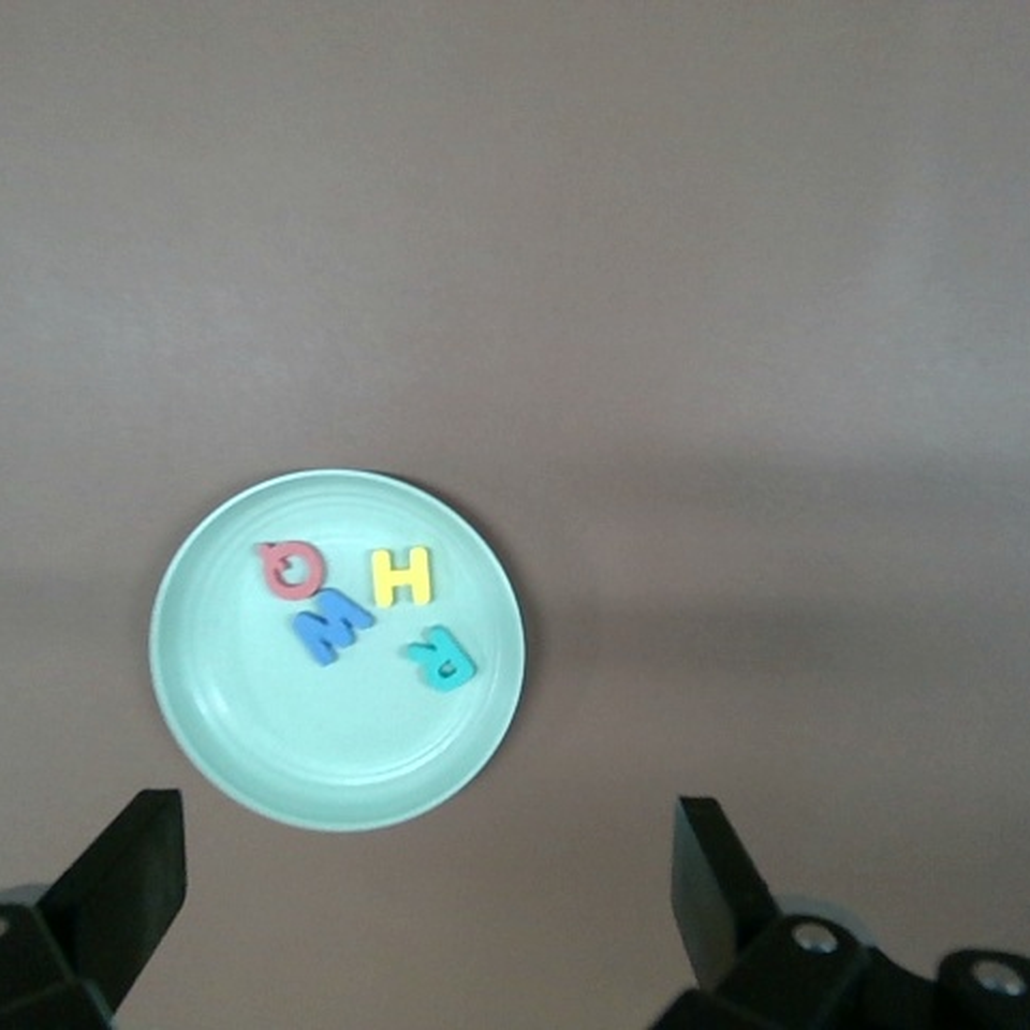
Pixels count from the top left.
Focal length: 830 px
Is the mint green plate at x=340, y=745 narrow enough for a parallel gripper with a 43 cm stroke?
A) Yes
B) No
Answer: A
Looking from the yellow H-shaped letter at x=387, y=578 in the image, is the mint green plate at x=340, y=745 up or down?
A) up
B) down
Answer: B
